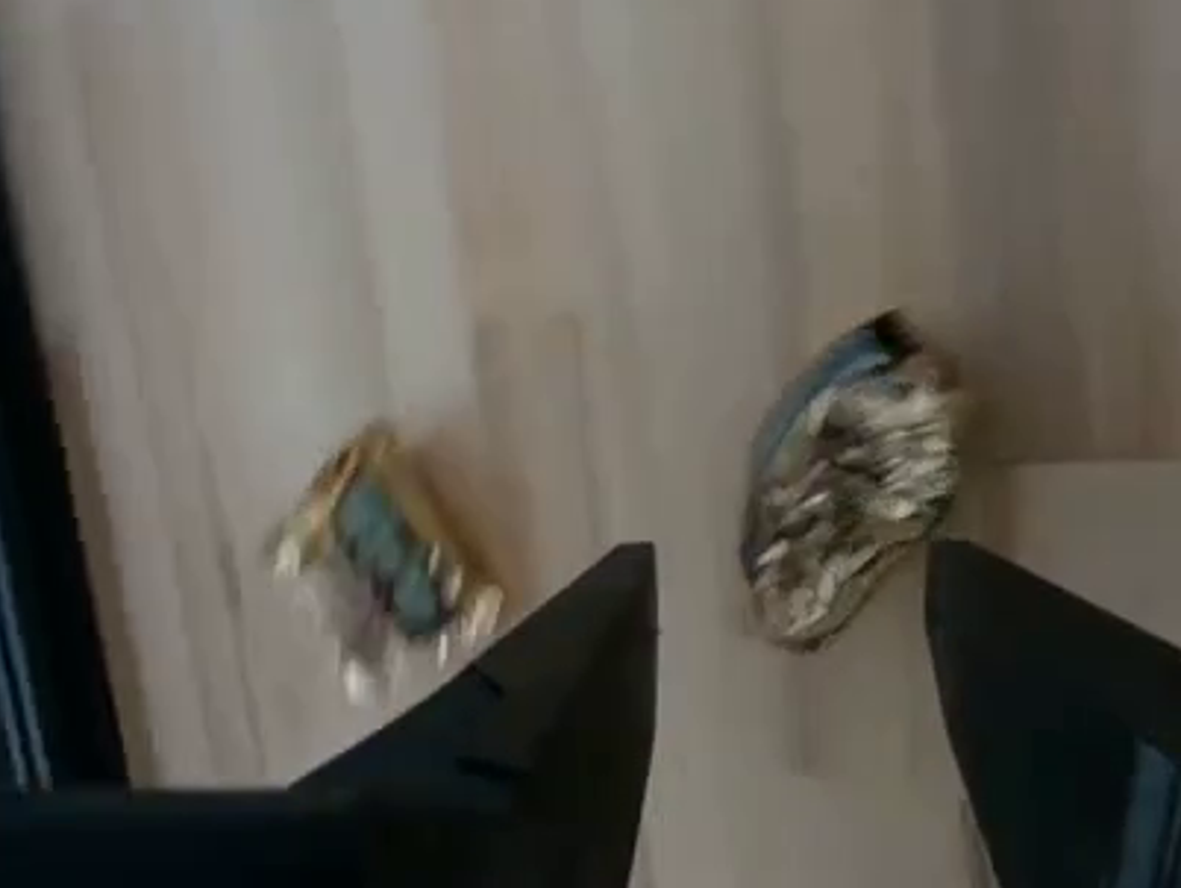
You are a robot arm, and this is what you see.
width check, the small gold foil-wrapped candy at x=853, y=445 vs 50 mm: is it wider Nope.
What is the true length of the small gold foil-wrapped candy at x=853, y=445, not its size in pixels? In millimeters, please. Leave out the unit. 42
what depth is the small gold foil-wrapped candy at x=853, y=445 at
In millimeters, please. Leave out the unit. 132
